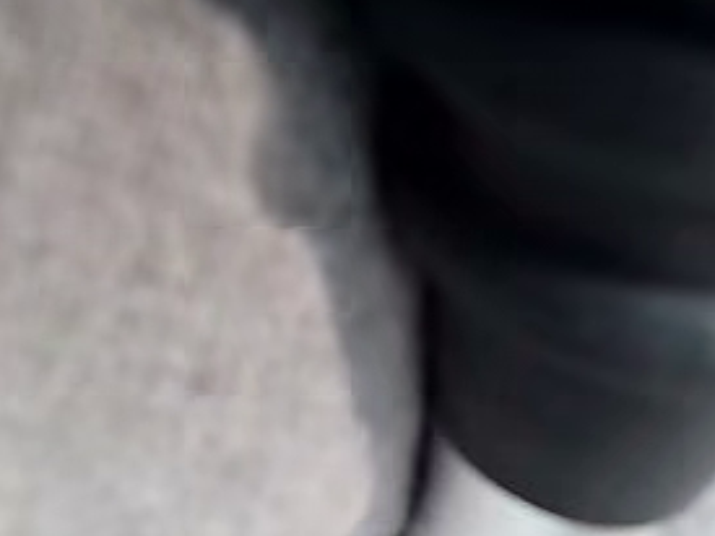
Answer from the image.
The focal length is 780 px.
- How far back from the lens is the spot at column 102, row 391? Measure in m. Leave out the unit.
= 0.095
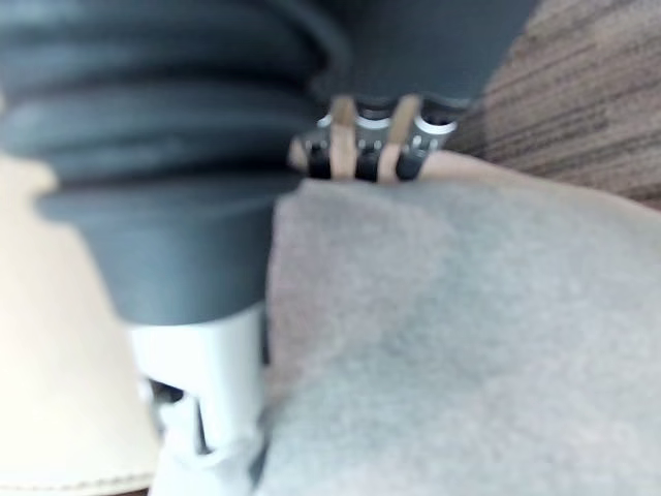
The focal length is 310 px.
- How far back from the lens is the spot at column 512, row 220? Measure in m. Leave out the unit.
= 0.131
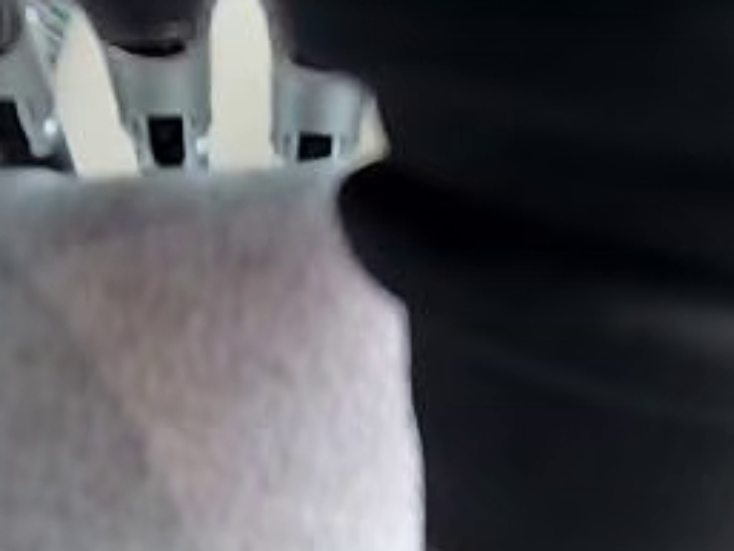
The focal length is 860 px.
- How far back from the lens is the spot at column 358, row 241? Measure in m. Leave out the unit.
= 0.062
